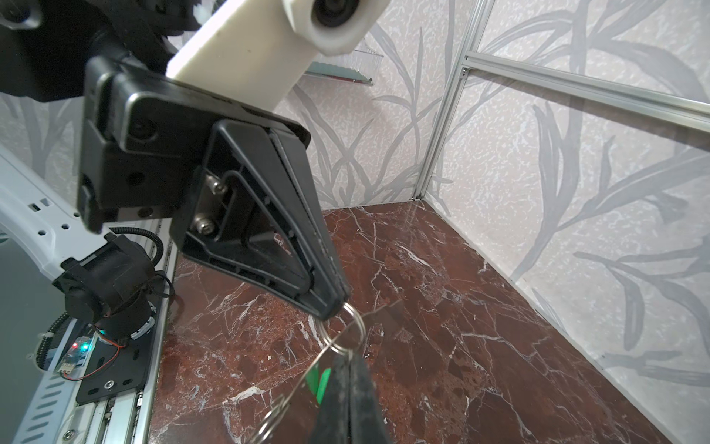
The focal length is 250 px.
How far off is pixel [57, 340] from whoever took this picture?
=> approx. 14.3 in
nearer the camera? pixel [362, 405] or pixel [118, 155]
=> pixel [362, 405]
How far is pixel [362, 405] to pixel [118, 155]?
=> approx. 4.4 in
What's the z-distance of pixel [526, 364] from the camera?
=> approx. 17.5 in
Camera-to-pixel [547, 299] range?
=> approx. 22.2 in
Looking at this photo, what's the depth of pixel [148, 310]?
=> approx. 15.2 in
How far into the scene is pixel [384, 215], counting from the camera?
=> approx. 29.2 in
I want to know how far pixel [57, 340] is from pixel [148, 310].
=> approx. 4.8 in
